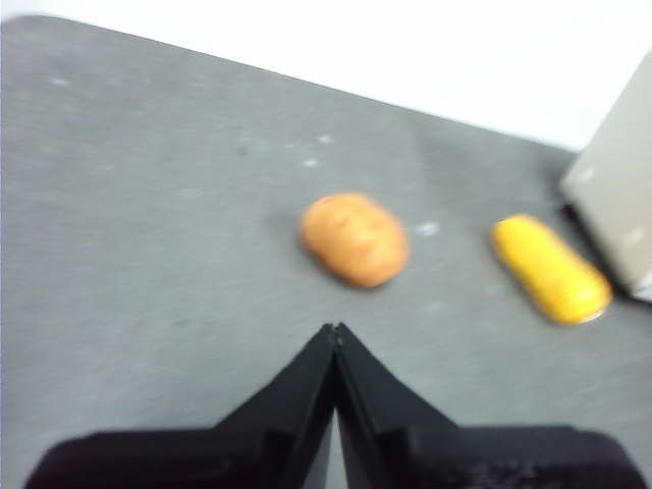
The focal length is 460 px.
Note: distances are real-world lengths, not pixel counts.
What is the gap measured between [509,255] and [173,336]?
31.5 cm

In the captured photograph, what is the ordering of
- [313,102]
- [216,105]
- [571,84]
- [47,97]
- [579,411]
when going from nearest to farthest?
[579,411], [47,97], [216,105], [313,102], [571,84]

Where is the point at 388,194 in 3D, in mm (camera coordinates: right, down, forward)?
(61, -56, 509)

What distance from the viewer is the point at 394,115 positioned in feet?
2.307

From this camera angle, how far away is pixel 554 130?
775 millimetres

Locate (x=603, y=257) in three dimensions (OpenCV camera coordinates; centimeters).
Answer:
(29.6, 1.3, 51.1)

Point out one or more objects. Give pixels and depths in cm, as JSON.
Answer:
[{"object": "potato", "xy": [356, 239], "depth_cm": 33.9}]

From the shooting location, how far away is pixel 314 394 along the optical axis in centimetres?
8.9

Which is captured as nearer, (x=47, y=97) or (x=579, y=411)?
(x=579, y=411)

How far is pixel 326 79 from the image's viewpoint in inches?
28.24

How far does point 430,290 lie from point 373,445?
0.331m

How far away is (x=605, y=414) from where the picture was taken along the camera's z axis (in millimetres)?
337

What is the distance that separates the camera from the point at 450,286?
406mm

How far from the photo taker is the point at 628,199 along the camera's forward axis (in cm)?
46.5

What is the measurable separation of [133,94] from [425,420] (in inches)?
21.54

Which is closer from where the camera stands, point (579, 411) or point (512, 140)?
point (579, 411)

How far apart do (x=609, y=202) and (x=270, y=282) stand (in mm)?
373

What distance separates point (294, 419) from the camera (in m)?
0.081
